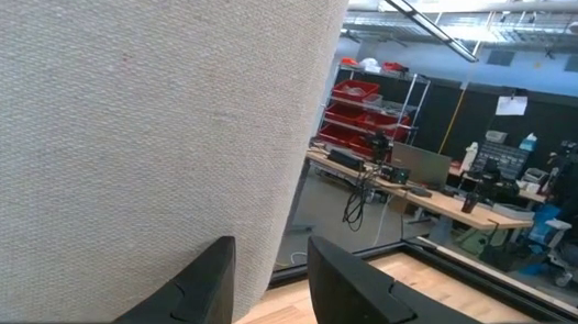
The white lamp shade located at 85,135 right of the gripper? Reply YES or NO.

NO.

